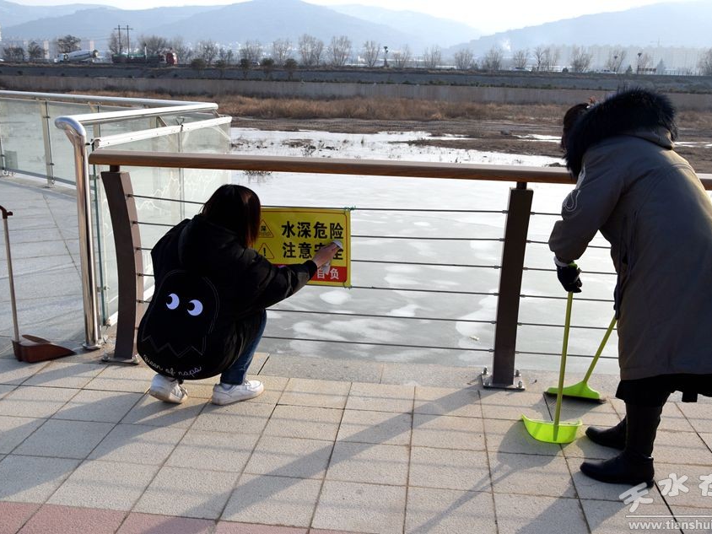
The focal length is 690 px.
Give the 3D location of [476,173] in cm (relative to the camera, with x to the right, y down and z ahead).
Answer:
(57, -44, 325)

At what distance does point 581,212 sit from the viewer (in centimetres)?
258

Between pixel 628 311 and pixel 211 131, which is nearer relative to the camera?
pixel 628 311

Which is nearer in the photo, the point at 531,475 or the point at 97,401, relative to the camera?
the point at 531,475

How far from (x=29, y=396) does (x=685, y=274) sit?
3.03 m

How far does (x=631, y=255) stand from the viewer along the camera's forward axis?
258cm

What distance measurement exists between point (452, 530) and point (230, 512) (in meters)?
0.81

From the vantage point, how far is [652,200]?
97.6 inches

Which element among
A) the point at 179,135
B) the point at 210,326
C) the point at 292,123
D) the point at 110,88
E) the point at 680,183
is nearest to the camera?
the point at 680,183

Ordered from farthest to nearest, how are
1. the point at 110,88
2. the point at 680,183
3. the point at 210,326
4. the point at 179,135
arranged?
the point at 110,88 > the point at 179,135 > the point at 210,326 > the point at 680,183

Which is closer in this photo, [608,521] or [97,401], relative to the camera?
[608,521]

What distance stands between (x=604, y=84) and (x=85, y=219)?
246 ft

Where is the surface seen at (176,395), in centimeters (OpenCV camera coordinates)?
(-87, 62, 335)

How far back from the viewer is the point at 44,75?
72.4 meters

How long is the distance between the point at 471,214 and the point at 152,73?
224 ft

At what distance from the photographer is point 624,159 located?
251cm

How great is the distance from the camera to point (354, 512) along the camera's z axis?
2555 mm

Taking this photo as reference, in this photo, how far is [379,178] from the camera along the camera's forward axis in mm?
14290

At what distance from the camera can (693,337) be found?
2.44 metres

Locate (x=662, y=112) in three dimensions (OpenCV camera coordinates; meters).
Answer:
(1.17, -0.59, 2.60)

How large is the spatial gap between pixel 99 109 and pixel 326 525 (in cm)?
699

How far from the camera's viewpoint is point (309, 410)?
11.1 feet

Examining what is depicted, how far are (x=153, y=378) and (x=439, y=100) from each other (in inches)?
2061
